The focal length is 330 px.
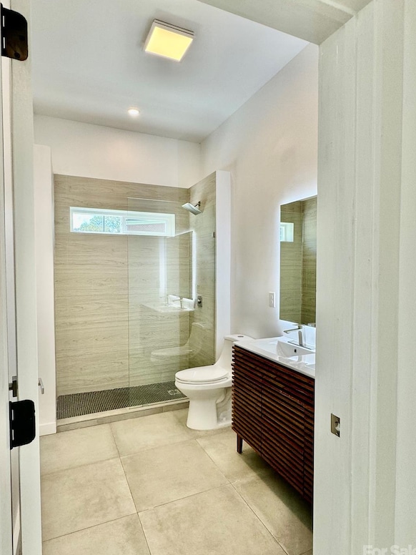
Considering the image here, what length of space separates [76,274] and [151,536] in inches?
93.8

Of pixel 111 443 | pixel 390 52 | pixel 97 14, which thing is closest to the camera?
pixel 390 52

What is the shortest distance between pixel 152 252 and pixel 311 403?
226 cm

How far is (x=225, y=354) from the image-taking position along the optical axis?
2.86 metres

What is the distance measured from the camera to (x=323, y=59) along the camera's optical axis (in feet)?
3.03

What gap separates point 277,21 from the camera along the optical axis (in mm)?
872

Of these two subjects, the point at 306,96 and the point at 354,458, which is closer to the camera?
the point at 354,458

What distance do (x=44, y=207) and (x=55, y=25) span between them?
1.19 m

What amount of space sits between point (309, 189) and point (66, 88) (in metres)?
2.08

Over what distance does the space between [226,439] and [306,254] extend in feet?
5.04

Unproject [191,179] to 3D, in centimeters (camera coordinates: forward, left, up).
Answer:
(373, 18, 112)

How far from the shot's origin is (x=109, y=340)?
340cm

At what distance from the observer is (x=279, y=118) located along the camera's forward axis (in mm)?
2417

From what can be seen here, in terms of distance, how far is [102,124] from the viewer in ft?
10.8

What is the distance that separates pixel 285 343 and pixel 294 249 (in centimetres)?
66

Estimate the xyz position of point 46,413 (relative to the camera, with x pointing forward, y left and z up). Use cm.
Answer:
(263, 130, -110)

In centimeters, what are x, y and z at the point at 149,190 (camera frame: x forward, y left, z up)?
(344, 62, 91)

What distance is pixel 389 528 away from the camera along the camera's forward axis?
85 cm

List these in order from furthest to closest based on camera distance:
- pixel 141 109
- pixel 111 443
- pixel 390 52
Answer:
1. pixel 141 109
2. pixel 111 443
3. pixel 390 52

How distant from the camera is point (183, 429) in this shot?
8.80ft

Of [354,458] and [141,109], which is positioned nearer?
[354,458]

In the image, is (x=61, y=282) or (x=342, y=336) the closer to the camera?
(x=342, y=336)

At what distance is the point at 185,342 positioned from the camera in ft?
11.1
